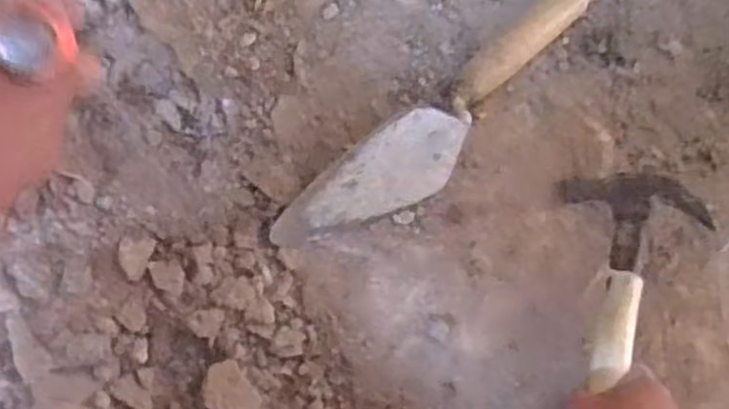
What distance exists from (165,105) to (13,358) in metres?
0.208

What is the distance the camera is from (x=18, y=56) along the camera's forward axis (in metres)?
0.369

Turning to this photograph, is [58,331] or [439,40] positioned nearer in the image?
[58,331]

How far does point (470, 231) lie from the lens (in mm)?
592

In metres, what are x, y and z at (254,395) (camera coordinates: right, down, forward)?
(-0.078, 0.136, 0.539)

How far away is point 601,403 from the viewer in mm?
491

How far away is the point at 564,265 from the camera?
60.5 centimetres

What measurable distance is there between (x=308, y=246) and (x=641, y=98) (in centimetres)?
29.9

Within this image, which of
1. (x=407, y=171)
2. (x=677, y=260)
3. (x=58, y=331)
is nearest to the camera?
(x=58, y=331)

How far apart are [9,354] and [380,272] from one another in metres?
0.268

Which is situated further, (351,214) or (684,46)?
(684,46)

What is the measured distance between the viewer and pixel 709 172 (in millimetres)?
639

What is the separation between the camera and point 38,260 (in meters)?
0.515

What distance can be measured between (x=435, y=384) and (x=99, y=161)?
0.296m

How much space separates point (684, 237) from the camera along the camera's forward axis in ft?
2.047

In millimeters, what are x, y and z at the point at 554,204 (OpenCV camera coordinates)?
(149, 0, 614)

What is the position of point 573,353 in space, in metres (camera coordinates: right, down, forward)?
(0.156, 0.112, 0.580)

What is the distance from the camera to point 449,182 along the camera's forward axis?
23.39 inches

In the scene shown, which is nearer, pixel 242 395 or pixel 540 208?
pixel 242 395

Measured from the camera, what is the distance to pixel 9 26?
1.196 feet

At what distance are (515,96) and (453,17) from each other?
0.078 meters

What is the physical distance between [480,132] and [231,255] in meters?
0.212

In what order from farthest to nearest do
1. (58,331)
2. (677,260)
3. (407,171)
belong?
(677,260) → (407,171) → (58,331)
